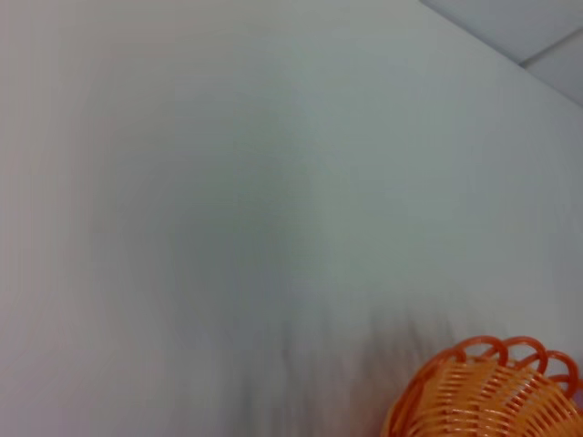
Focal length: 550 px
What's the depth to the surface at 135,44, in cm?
~21.3 cm.

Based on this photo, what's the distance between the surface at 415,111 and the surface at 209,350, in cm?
~21.2 cm.

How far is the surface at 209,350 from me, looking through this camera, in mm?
~186 mm.

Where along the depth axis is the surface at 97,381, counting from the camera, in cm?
~15.9 cm.

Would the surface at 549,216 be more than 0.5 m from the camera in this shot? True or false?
False.

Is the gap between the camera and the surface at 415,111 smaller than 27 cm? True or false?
False.

